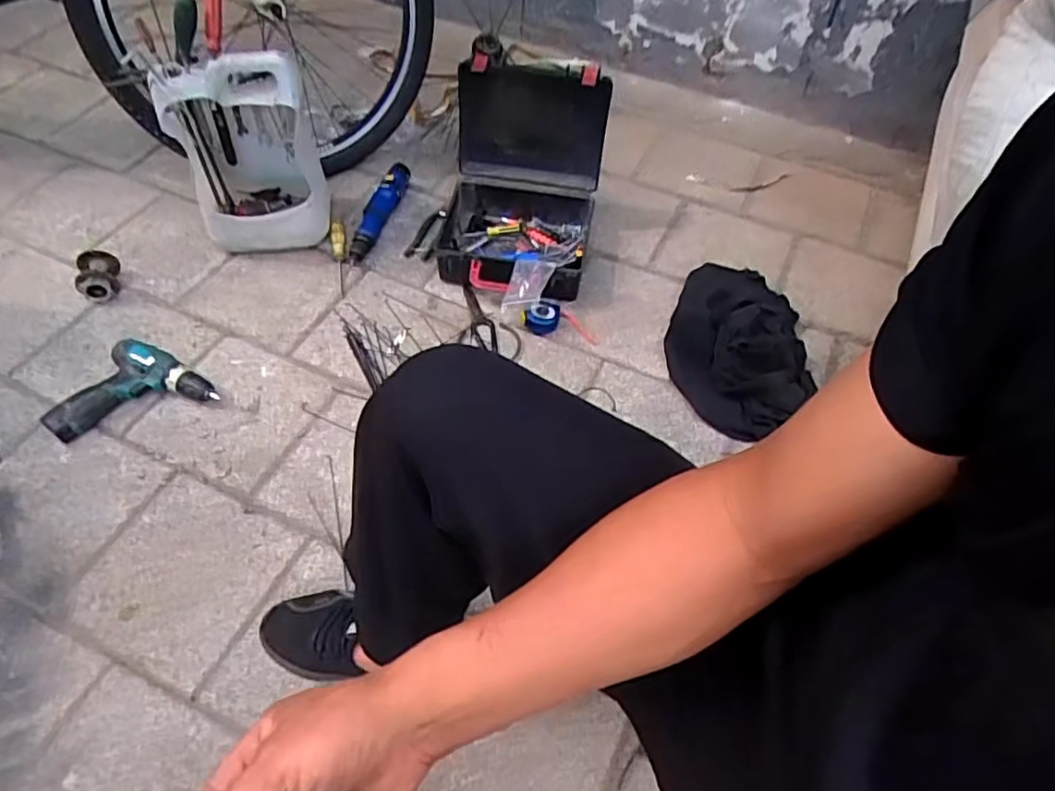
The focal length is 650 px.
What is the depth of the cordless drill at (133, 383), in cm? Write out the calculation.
Edge pixels: (41, 422), (203, 376)
Real size ≈ 27.6 cm
Size in the image = √((203 − 41)² + (422 − 376)²) = 168 px
Distance = focal length × real size / size in the image = 650 × 27.6 / 168 = 106.8 cm
